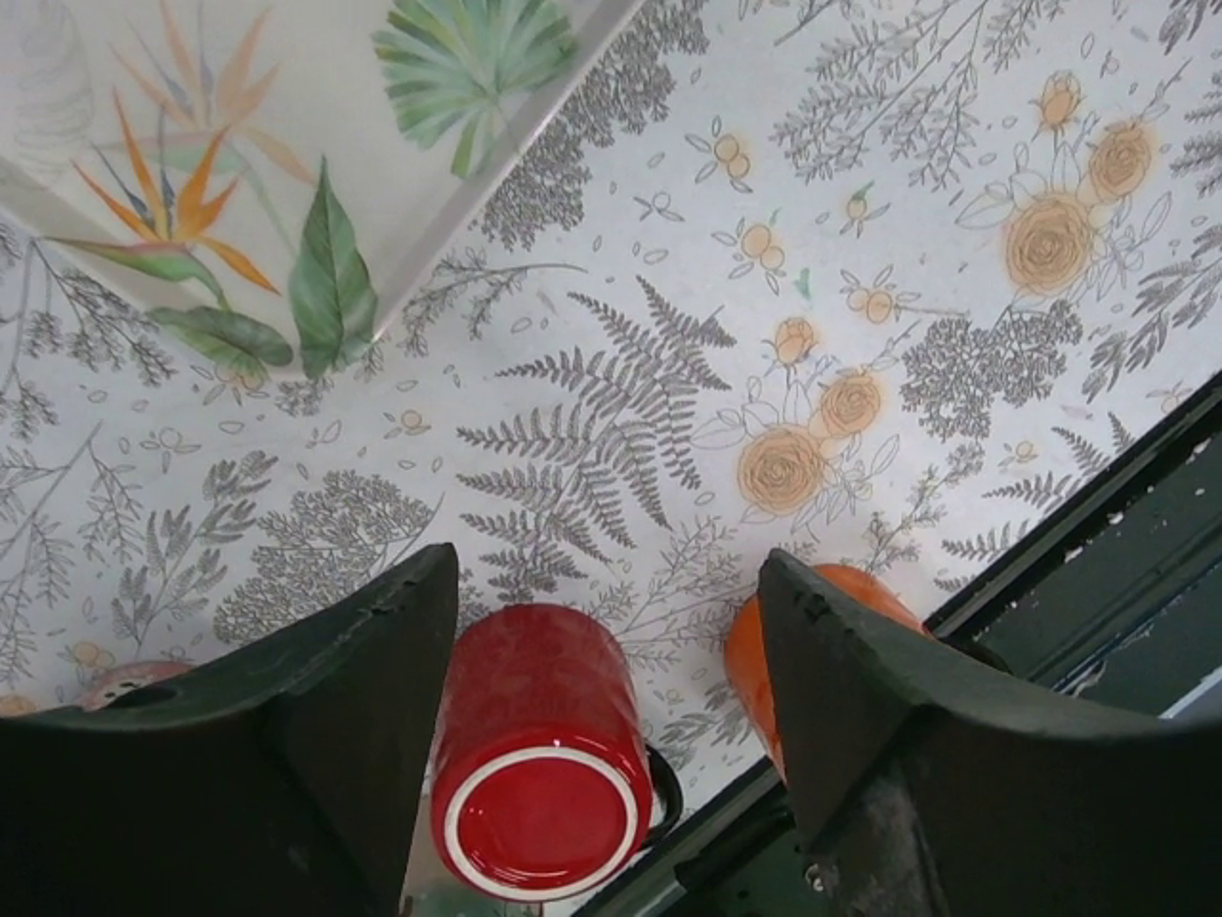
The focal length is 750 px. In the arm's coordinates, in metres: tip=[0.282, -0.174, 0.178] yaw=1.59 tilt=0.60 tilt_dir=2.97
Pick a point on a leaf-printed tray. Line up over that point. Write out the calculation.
Leaf-printed tray: pixel (260, 170)
Spot straight below the gripper: (557, 403)
Offset right in the picture ≈ -0.105 m
Offset up in the picture ≈ 0.088 m
Picture right, in the arm's axes = (cos(yaw), sin(yaw)) = (cos(1.59), sin(1.59)) = (-0.019, 1.000)
Picture up, in the arm's axes = (-sin(yaw), cos(yaw)) = (-1.000, -0.019)
Move = offset right · picture right + offset up · picture up = -0.105 · (-0.019, 1.000) + 0.088 · (-1.000, -0.019) = (-0.086, -0.107) m
Goal = tip + move = (0.282, -0.174) + (-0.086, -0.107) = (0.196, -0.281) m
Length of the move = √((-0.086)² + (-0.107)²) = 0.137 m
Lined up before moving (within 0.02 m)? 0.137 ≥ 0.02, so no
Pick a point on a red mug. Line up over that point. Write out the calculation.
Red mug: pixel (548, 774)
Spot straight below the gripper: (557, 403)
Offset right in the picture ≈ -0.008 m
Offset up in the picture ≈ -0.116 m
Picture right, in the arm's axes = (cos(yaw), sin(yaw)) = (cos(1.59), sin(1.59)) = (-0.019, 1.000)
Picture up, in the arm's axes = (-sin(yaw), cos(yaw)) = (-1.000, -0.019)
Move = offset right · picture right + offset up · picture up = -0.008 · (-0.019, 1.000) + (-0.116) · (-1.000, -0.019) = (0.116, -0.006) m
Goal = tip + move = (0.282, -0.174) + (0.116, -0.006) = (0.398, -0.180) m
Length of the move = √(0.116² + (-0.006)²) = 0.116 m
Lined up before moving (within 0.02 m)? 0.116 ≥ 0.02, so no
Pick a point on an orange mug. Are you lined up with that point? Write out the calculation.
Orange mug: pixel (745, 644)
Spot straight below the gripper: (557, 403)
Offset right in the picture ≈ 0.083 m
Offset up in the picture ≈ -0.109 m
Picture right, in the arm's axes = (cos(yaw), sin(yaw)) = (cos(1.59), sin(1.59)) = (-0.019, 1.000)
Picture up, in the arm's axes = (-sin(yaw), cos(yaw)) = (-1.000, -0.019)
Move = offset right · picture right + offset up · picture up = 0.083 · (-0.019, 1.000) + (-0.109) · (-1.000, -0.019) = (0.107, 0.085) m
Goal = tip + move = (0.282, -0.174) + (0.107, 0.085) = (0.389, -0.089) m
Length of the move = √(0.107² + 0.085²) = 0.137 m
Lined up (within 0.02 m)? 0.137 ≥ 0.02, so no
